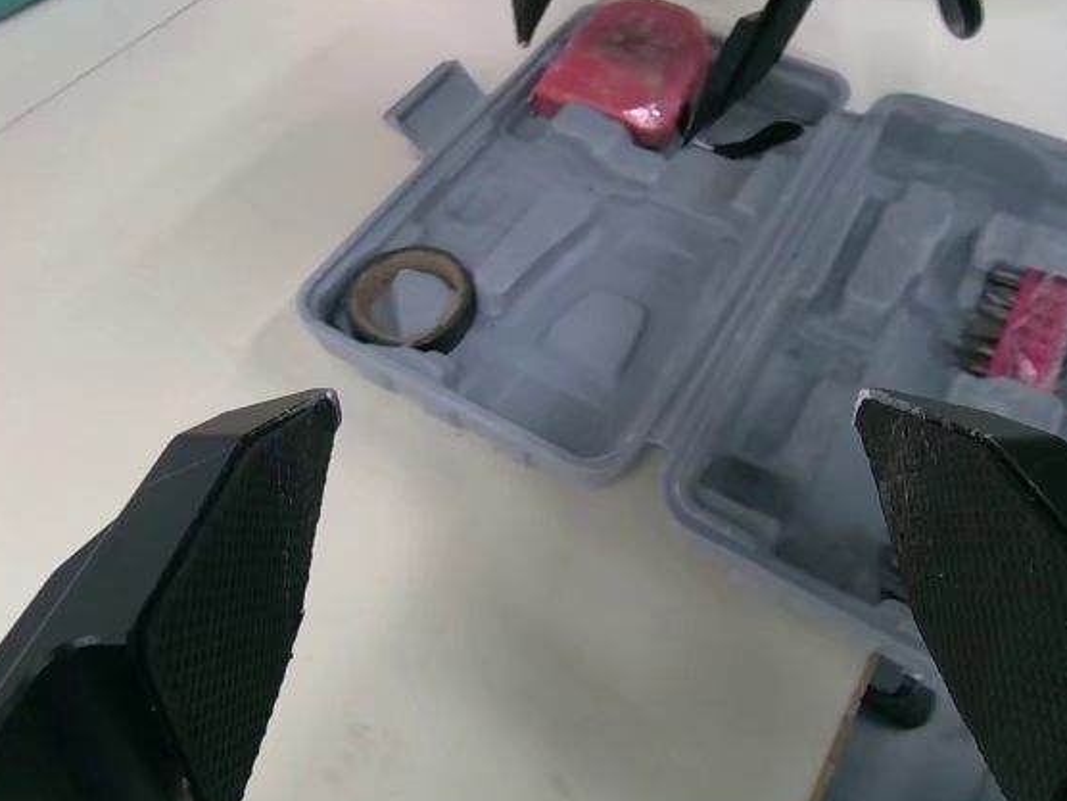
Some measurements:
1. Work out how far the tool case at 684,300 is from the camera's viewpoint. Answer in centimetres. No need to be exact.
25 centimetres from the camera.
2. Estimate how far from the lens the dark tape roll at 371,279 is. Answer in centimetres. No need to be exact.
25 centimetres, roughly.
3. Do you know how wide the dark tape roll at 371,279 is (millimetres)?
Somewhere near 43 millimetres.
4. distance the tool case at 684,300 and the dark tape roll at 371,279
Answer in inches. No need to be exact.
4 inches
